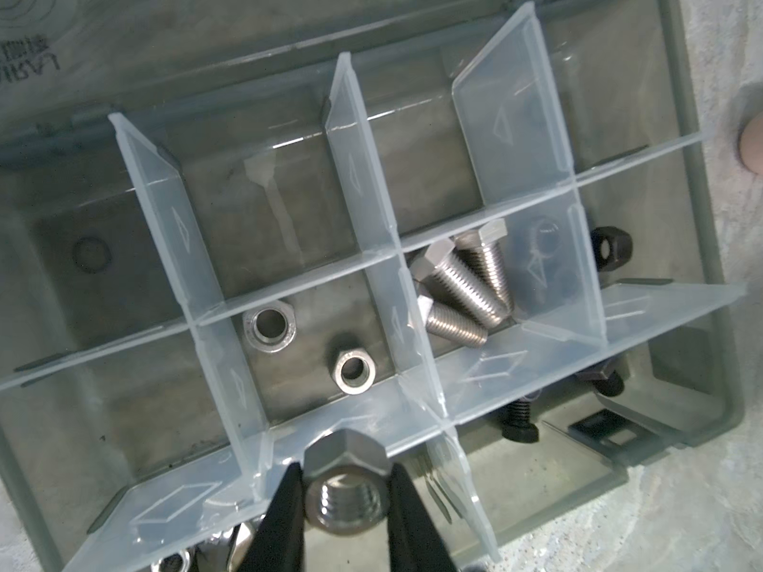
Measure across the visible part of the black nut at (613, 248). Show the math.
Physical span ≈ 2.1 cm
Edges: (609, 226), (617, 268)
Apparent span = √((617 - 609)² + (268 - 226)²) = 43 px
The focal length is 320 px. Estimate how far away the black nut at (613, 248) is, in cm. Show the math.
Depth = focal length · physical span / apparent span = 320 · 2.1 / 43 = 15.6 cm
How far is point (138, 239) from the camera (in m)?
0.149
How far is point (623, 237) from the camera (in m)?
0.168
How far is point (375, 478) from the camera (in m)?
0.084
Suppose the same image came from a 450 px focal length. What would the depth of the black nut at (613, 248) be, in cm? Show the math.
Depth = focal length · physical span / apparent span = 450 · 2.1 / 43 = 22.0 cm
